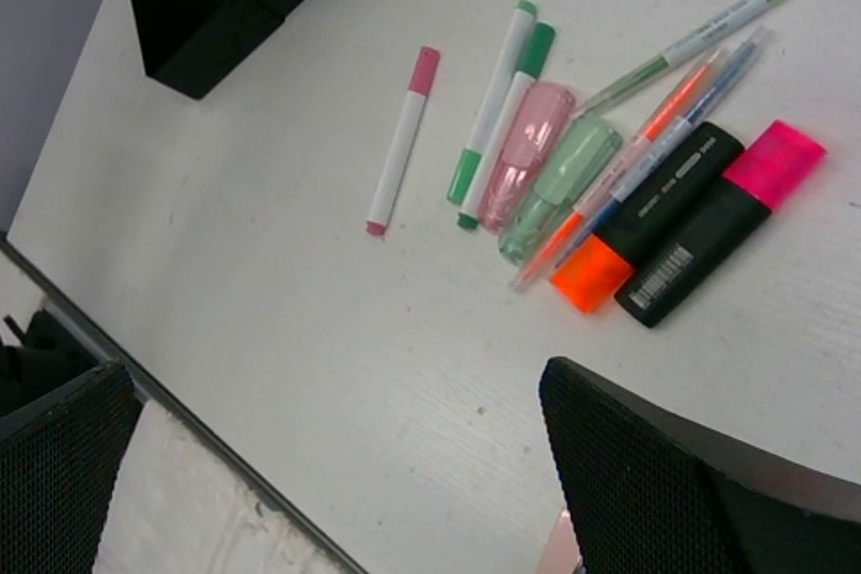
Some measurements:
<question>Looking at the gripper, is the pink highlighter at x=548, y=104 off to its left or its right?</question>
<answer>right</answer>
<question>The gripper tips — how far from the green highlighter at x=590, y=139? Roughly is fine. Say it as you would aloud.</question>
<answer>twenty-six centimetres</answer>
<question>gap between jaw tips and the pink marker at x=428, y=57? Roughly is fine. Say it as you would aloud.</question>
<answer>thirty-three centimetres</answer>
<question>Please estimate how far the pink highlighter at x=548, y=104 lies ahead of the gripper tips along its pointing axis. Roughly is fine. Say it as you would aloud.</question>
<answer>twenty-three centimetres</answer>
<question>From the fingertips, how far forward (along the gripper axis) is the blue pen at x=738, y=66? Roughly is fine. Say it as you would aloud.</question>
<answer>twenty centimetres</answer>
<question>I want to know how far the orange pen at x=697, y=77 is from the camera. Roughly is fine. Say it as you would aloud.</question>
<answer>thirty-four centimetres</answer>
